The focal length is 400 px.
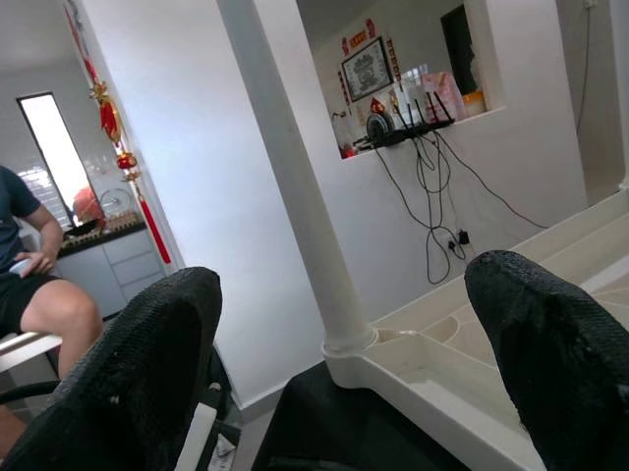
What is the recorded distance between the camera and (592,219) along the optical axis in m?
0.519

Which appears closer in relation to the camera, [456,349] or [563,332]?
[563,332]

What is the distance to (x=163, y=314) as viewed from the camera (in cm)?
7.3

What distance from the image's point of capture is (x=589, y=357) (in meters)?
0.062

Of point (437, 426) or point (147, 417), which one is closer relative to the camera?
point (147, 417)

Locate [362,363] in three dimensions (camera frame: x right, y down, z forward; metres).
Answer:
(0.042, 0.120, 0.351)

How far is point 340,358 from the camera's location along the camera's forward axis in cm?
36.1

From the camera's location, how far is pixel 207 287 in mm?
92

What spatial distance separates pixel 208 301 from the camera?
0.299 feet

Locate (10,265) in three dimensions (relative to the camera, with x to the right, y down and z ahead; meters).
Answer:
(-0.958, 0.119, 1.240)

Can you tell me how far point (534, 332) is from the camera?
2.88 inches

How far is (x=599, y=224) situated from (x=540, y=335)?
55.3 cm

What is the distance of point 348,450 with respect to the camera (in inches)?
12.26

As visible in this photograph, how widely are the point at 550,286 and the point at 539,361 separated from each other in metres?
0.014

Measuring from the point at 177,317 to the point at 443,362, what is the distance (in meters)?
0.294

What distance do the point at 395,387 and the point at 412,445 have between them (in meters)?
0.041

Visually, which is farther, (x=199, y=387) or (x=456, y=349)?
(x=456, y=349)

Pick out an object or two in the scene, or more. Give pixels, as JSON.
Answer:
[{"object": "kitchen cabinet", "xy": [107, 260]}, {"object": "person", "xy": [34, 294]}]
